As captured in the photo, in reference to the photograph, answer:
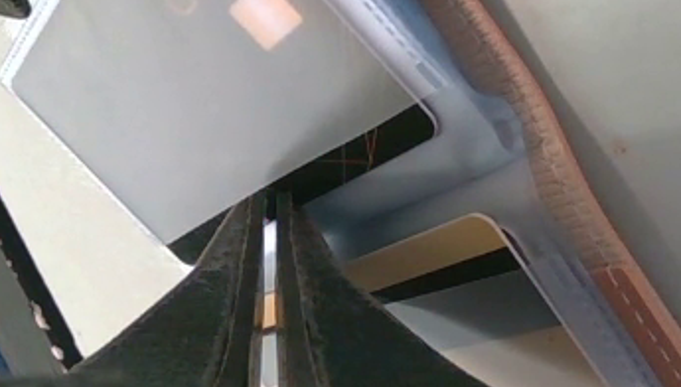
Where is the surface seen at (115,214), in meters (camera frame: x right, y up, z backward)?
(-0.057, -0.005, -0.211)

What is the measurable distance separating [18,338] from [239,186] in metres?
0.195

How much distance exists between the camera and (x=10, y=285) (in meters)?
0.284

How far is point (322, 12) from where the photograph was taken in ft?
0.367

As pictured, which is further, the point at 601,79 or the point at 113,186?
the point at 113,186

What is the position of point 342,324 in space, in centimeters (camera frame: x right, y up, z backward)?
(0.0, -1.4, -9.2)

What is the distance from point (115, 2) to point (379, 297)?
6.4cm

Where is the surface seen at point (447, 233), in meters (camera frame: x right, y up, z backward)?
(0.015, -0.005, -0.121)

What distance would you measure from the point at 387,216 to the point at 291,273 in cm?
2.7

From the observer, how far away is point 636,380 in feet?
0.382

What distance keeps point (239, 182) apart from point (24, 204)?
0.124 metres

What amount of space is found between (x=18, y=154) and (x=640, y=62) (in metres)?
0.180

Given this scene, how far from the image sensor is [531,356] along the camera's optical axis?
125 millimetres

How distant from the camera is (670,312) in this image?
11.9cm

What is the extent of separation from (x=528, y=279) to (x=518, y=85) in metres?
0.026

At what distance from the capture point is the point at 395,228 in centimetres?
13.3

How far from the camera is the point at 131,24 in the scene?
135 mm

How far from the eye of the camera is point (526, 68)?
0.112 metres

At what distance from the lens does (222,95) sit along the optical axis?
135 millimetres
